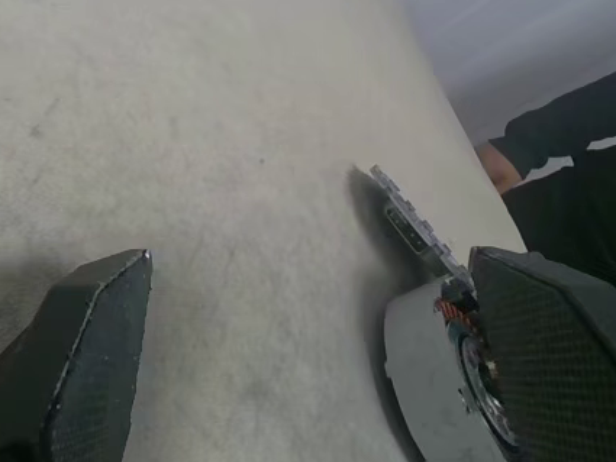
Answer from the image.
Prompt: How far is pixel (152, 157) to pixel (579, 448)? Use millimetres.
Response: 115 millimetres

Prompt: Distance between pixel (326, 255) and pixel (326, 461) please
Use millimetres.
Response: 80 millimetres

Prompt: Checking: how far is pixel (280, 345) from pixel (126, 341)? Use millimetres.
Response: 71 millimetres

Prompt: How far does pixel (152, 157) lie from the point of view of this shot? Use millimetres.
Response: 149 millimetres

Prompt: Depth reading at pixel (579, 448)? Use millimetres.
Response: 75 millimetres

Prompt: What is the distance between the camera and pixel (126, 341)? Use millimetres.
Response: 91 millimetres

